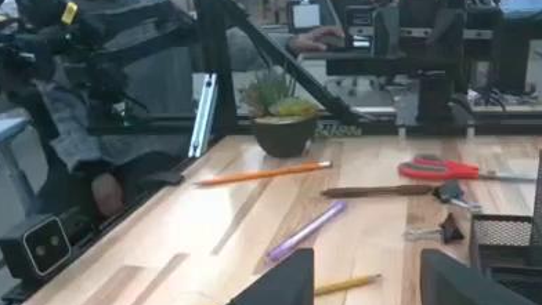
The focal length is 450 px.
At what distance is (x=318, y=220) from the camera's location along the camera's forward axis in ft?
1.555

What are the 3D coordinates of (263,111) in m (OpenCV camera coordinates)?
(-0.009, -0.061, 0.686)

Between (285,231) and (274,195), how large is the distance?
9.2 centimetres

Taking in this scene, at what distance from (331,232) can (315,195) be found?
9.3cm

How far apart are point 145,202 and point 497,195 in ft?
1.399

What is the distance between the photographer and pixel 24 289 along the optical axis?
421 mm

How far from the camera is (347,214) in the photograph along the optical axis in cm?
48.9

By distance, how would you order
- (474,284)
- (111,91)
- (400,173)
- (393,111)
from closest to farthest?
(474,284)
(400,173)
(393,111)
(111,91)

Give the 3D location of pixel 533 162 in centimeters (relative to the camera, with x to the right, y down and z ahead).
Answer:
(35.3, 1.2, 56.8)

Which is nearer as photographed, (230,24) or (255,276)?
(255,276)

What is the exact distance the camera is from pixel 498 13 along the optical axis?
507mm

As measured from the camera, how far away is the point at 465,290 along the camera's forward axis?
0.076 m

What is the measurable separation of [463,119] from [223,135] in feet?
1.346

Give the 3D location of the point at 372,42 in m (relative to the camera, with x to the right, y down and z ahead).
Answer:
(0.131, -0.141, 0.574)

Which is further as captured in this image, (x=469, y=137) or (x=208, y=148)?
(x=208, y=148)

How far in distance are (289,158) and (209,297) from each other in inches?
12.88

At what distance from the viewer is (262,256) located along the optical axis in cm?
43.0

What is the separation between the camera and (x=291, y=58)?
0.754m

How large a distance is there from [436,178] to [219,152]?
34.6cm

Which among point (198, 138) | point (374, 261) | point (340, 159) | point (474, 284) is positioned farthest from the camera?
point (198, 138)

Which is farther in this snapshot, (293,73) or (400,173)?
(293,73)

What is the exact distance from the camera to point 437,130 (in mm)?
704

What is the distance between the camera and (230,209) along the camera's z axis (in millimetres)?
538
